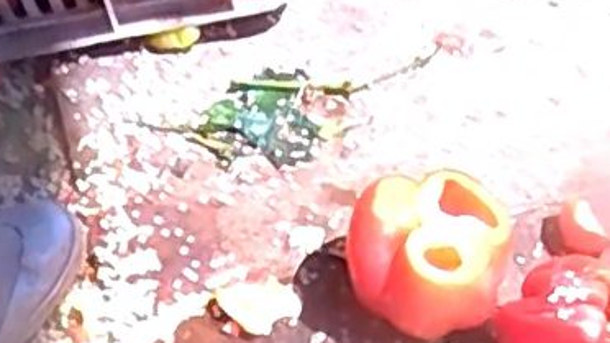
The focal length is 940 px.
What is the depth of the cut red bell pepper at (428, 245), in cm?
51.9
